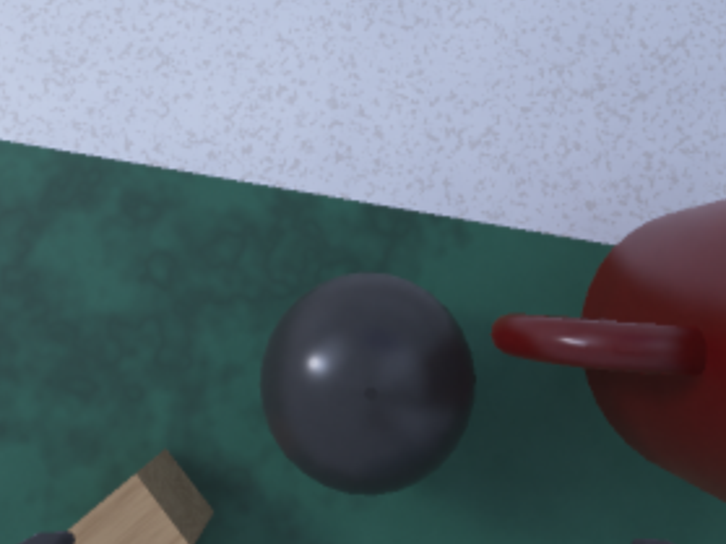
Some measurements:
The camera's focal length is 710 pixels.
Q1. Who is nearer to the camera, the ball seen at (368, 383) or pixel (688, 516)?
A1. The ball seen at (368, 383).

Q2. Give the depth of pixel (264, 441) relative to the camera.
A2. 22.1 cm.

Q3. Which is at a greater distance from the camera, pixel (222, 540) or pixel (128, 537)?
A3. Pixel (222, 540).

